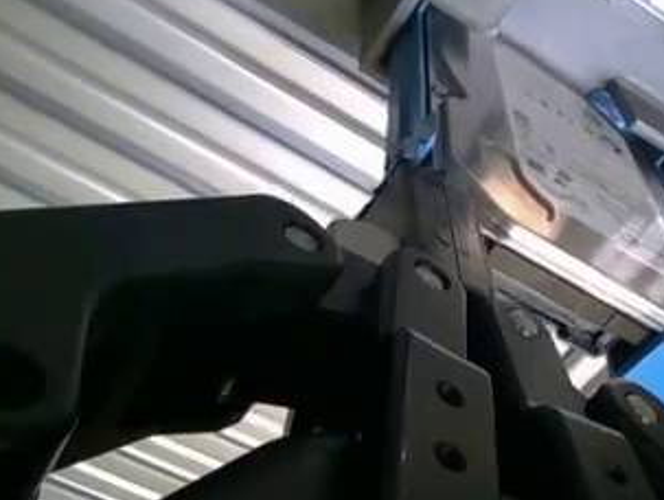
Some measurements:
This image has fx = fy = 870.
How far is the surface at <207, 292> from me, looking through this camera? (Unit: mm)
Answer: approx. 99 mm
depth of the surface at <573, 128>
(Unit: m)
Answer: approx. 0.293 m
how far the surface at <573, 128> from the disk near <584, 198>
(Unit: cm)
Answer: approx. 5.2 cm
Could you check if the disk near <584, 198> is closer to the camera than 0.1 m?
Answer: no
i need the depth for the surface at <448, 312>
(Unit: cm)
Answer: approx. 11.4 cm
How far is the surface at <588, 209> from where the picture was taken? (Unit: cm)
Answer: approx. 24.3 cm
